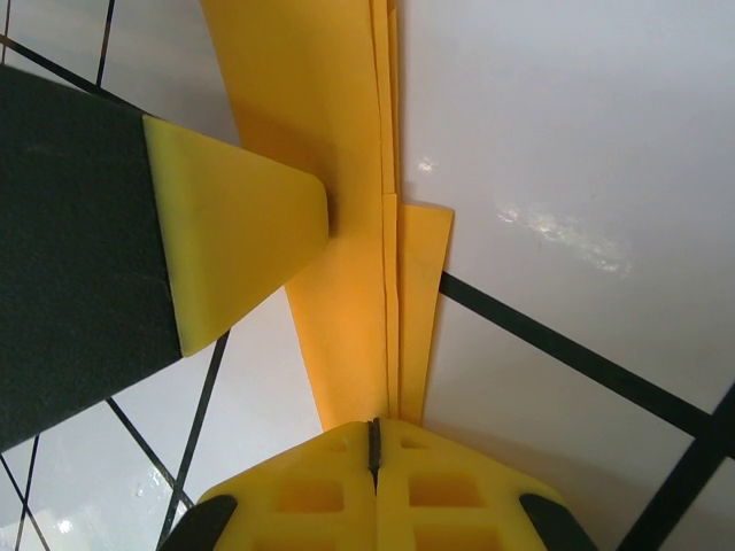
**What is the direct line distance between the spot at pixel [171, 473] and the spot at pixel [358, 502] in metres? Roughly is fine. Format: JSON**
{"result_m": 0.11}

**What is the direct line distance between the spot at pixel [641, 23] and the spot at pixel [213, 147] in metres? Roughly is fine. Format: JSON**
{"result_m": 0.06}

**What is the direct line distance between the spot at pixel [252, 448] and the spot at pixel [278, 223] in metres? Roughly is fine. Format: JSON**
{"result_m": 0.07}

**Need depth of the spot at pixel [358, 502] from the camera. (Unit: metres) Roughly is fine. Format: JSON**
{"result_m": 0.06}

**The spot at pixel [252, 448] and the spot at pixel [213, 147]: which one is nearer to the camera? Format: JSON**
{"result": "spot at pixel [213, 147]"}

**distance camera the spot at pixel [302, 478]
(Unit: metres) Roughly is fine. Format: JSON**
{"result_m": 0.07}

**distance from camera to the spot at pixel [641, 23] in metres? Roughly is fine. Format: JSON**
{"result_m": 0.07}

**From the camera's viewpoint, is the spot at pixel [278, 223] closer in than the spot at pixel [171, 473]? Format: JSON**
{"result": true}

